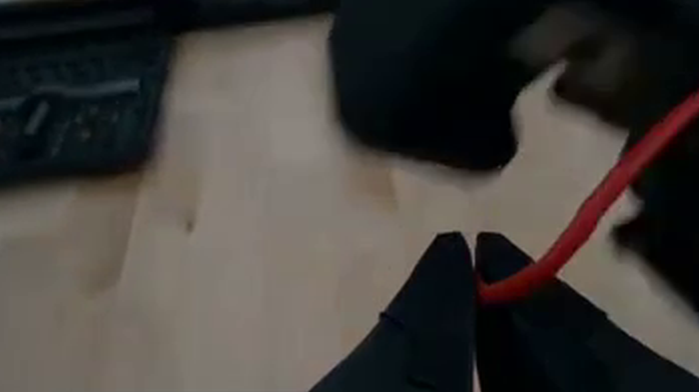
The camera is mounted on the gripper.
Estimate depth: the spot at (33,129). Roughly 48.3 cm.
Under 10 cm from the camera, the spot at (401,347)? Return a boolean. true
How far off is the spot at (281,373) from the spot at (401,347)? Just about 29.5 cm.
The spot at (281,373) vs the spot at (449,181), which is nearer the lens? Closer: the spot at (281,373)
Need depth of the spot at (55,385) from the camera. It's about 36.2 cm away.
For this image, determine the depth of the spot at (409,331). The spot at (409,331) sits about 7.0 cm away.
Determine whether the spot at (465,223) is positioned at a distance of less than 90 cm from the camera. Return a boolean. true
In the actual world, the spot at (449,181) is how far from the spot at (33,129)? Just about 29.9 cm.
